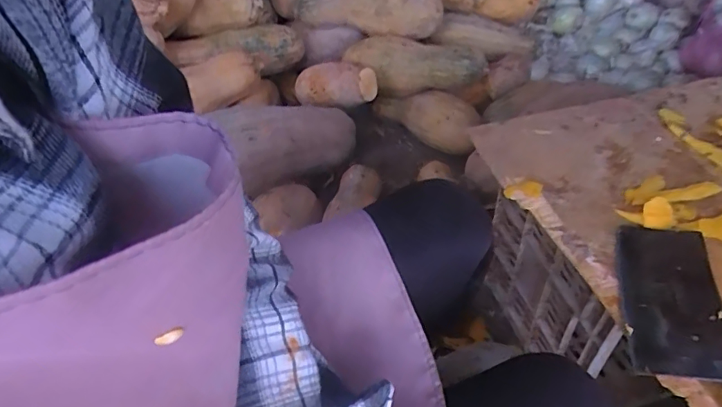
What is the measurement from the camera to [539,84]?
3.731 feet

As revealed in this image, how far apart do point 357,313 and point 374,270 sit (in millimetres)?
38

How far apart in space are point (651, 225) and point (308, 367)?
40.3cm

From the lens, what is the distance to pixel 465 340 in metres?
0.814

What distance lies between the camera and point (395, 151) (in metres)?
1.189

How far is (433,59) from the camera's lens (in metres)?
1.089

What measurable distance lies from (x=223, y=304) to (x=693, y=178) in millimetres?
567

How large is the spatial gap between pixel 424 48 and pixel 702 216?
0.702 meters

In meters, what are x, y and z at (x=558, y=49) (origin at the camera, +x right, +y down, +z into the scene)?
(0.484, -0.377, 1.245)

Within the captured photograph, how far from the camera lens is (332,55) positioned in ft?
4.090

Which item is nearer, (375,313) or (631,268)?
(375,313)

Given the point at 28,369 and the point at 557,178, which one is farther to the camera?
the point at 557,178

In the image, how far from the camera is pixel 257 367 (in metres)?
0.294

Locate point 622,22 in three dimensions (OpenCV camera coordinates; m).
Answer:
(0.714, -0.493, 1.384)

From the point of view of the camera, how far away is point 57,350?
0.145 m

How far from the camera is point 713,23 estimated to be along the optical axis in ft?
3.931

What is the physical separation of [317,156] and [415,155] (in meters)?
0.240

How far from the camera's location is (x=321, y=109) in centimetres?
104.5

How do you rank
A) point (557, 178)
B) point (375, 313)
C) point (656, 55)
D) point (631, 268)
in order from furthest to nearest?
point (656, 55), point (557, 178), point (631, 268), point (375, 313)

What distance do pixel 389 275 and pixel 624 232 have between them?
26.2cm

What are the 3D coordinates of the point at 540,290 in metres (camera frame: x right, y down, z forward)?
(0.242, 0.117, 0.685)

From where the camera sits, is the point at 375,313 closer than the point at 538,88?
Yes

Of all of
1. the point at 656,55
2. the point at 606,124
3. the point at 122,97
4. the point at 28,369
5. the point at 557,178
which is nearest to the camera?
the point at 28,369
